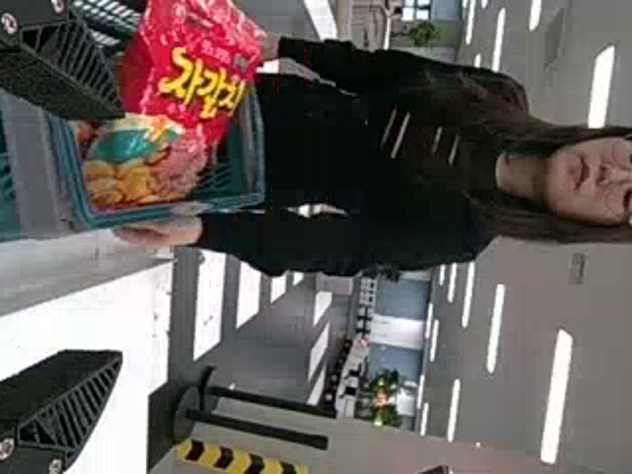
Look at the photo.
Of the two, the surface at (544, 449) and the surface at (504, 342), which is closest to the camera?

The surface at (544, 449).

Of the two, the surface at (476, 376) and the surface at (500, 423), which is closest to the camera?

The surface at (500, 423).

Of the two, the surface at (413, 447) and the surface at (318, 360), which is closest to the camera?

The surface at (413, 447).

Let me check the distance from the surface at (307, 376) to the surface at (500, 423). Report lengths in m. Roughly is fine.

Roughly 2.8 m.

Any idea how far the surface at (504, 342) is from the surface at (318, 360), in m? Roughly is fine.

Roughly 3.4 m.

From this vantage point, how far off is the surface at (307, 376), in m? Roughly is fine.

Roughly 6.9 m.

